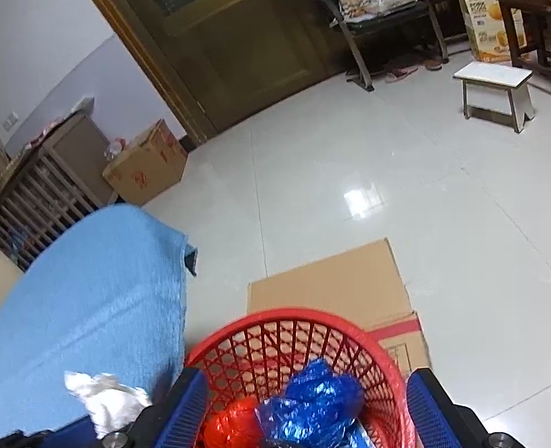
Does point column 290, row 419 or point column 549, row 356 sit farther from the camera?

point column 549, row 356

In this image, which is closer: point column 540, row 313 or point column 471, row 8?

point column 540, row 313

Point column 549, row 356 and point column 290, row 419: distance, in millimetres?

about 689 millimetres

